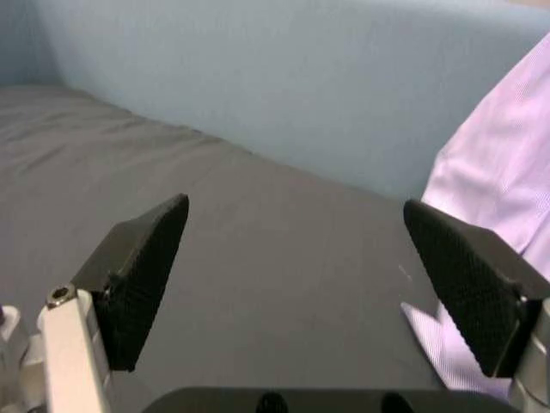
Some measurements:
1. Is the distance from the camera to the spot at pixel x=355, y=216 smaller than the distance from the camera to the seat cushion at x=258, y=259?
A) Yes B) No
B)
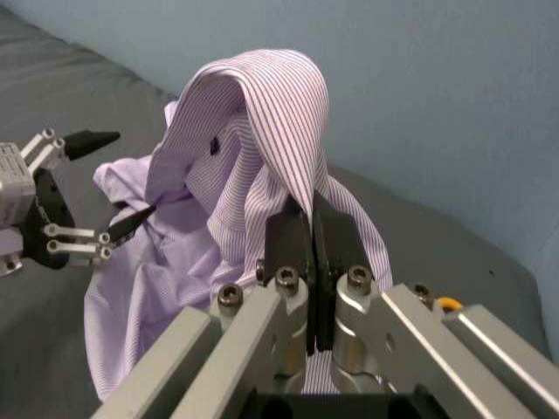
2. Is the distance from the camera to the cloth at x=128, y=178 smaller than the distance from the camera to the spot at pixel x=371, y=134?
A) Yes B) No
A)
